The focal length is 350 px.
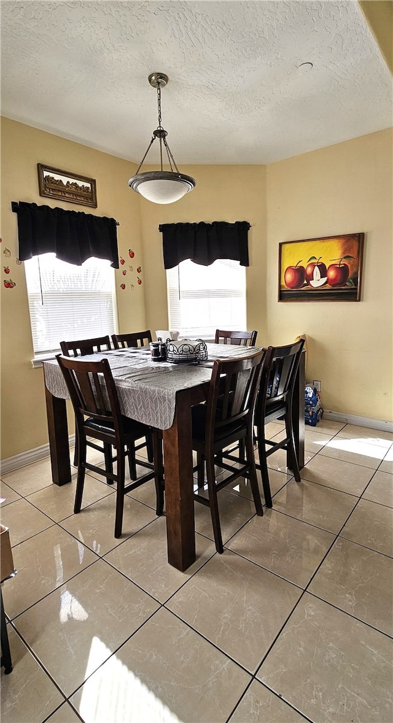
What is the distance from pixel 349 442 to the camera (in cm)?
305

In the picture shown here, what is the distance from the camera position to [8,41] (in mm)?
1903

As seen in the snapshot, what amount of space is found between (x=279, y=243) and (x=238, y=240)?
443mm

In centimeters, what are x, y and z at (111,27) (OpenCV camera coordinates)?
(-45, -176, 182)

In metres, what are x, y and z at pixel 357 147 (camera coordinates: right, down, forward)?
(1.47, -1.96, 3.18)

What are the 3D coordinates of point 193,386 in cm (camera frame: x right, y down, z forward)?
(-1, 12, 163)

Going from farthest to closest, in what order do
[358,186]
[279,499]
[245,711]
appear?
[358,186] → [279,499] → [245,711]

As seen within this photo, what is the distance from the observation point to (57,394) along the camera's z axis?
2268 millimetres

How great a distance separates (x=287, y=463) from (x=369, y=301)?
70.6 inches

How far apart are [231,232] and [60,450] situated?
275cm

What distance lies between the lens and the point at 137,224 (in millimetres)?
3715

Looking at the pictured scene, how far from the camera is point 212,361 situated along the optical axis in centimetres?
223

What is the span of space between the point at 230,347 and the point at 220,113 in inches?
72.5

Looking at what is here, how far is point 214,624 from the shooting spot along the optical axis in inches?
54.8

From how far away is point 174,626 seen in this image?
1387 millimetres

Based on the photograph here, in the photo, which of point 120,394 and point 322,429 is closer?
point 120,394

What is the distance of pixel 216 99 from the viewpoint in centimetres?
253

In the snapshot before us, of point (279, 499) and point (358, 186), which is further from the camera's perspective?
point (358, 186)

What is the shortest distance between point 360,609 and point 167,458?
3.32 feet

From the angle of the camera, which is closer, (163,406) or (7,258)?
(163,406)

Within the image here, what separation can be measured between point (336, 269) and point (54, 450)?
9.78ft

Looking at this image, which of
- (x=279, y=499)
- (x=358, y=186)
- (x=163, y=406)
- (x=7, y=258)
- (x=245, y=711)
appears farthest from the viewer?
(x=358, y=186)

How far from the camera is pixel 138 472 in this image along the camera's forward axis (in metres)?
2.60
